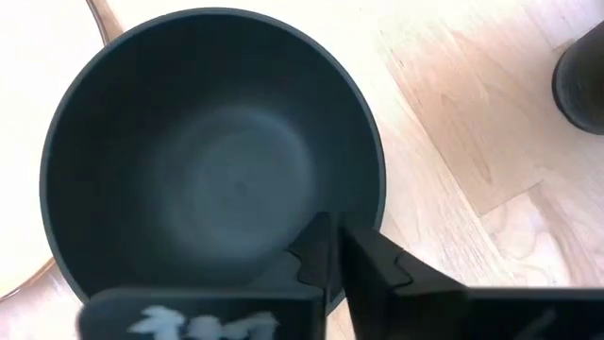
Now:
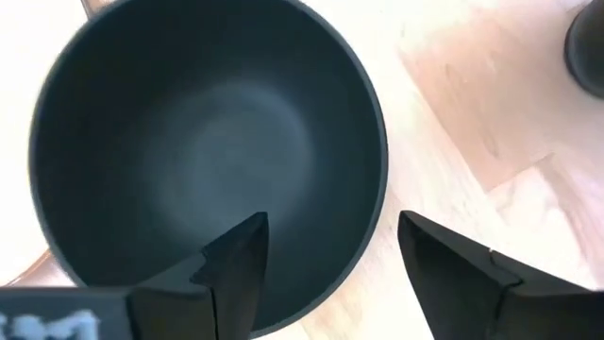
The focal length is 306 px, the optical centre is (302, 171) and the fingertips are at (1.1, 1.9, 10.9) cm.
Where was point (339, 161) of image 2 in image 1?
[339, 182]
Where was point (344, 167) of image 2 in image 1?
[344, 189]
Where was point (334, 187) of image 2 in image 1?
[334, 207]
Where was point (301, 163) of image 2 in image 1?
[302, 183]
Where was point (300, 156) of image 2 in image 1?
[301, 176]
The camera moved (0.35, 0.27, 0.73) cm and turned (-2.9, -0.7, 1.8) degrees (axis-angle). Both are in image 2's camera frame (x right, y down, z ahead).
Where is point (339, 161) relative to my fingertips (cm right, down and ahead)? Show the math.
In image 1: (339, 182)
Lens distortion: small
Corrected for the turn = (339, 182) rotated by (2.9, 0.7, -1.8) degrees = (343, 165)
Parallax in x = 343 - 339 = 4 px, too small to triangulate
Depth ≈ 16.5 cm
Right of the camera = (x - centre x) * depth / focal length = (339 - 302) * 16.5 / 306 = 2.0 cm
Down from the camera = (y - centre y) * depth / focal length = (161 - 171) * 16.5 / 306 = -0.5 cm
Offset = (right, down, depth) - fingertips = (2.0, -0.5, 16.5) - (1.1, 1.9, 10.9) = (0.9, -2.4, 5.6) cm
If I closed now, would that point be between the fingertips? no
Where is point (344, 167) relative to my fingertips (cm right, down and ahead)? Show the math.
In image 1: (344, 189)
Lens distortion: small
Corrected for the turn = (344, 189) rotated by (2.9, 0.7, -1.8) degrees = (348, 172)
Parallax in y = 172 - 167 = 5 px, too small to triangulate
Depth ≈ 16.1 cm
Right of the camera = (x - centre x) * depth / focal length = (344 - 302) * 16.1 / 306 = 2.2 cm
Down from the camera = (y - centre y) * depth / focal length = (167 - 171) * 16.1 / 306 = -0.2 cm
Offset = (right, down, depth) - fingertips = (2.2, -0.2, 16.1) - (1.1, 1.9, 10.9) = (1.1, -2.1, 5.2) cm
If I closed now, would that point be between the fingertips? no
